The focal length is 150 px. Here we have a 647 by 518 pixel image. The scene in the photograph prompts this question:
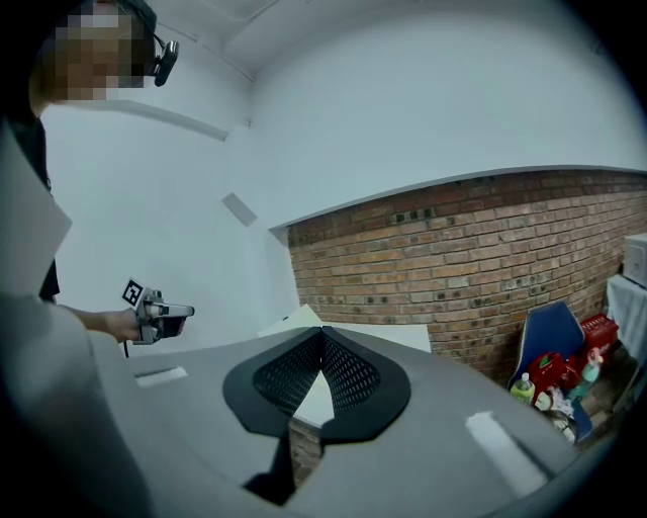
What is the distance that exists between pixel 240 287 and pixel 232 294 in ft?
0.218

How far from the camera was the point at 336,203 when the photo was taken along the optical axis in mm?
700

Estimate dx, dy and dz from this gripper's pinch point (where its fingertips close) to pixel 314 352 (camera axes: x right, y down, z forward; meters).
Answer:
(0.000, 0.014, -0.013)

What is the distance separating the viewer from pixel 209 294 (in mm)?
703

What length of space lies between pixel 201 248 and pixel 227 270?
0.197 meters

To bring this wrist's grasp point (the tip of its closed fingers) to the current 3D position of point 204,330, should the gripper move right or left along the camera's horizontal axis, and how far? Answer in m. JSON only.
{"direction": "left", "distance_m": 0.627}

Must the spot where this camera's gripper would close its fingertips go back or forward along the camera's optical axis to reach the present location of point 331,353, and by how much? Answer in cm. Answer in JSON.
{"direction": "back", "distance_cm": 1.8}

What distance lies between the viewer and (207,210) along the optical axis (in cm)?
74.7

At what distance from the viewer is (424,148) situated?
19.18 inches

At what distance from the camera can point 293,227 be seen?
3.371 feet

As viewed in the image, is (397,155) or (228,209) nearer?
(397,155)

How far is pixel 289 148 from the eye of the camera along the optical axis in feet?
2.571

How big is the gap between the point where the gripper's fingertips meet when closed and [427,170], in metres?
0.693

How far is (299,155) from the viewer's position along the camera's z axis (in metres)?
0.758

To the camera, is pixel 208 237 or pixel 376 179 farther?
pixel 208 237

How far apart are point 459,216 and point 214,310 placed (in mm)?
1336

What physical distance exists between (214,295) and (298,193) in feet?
2.399

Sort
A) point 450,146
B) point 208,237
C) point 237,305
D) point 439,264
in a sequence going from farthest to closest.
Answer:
1. point 237,305
2. point 208,237
3. point 439,264
4. point 450,146

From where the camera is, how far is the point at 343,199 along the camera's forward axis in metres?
0.682

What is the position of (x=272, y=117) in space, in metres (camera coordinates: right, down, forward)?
(-0.365, -0.957, 0.826)

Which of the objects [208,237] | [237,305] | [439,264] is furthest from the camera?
[237,305]

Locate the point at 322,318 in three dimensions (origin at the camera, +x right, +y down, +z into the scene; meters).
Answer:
(-0.010, 0.429, 0.981)

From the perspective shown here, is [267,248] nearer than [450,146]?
No

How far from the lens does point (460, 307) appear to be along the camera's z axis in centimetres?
59.0

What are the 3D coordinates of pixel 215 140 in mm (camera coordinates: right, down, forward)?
(-755, -795, 777)

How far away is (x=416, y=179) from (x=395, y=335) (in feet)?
2.351

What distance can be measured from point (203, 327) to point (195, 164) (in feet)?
3.094
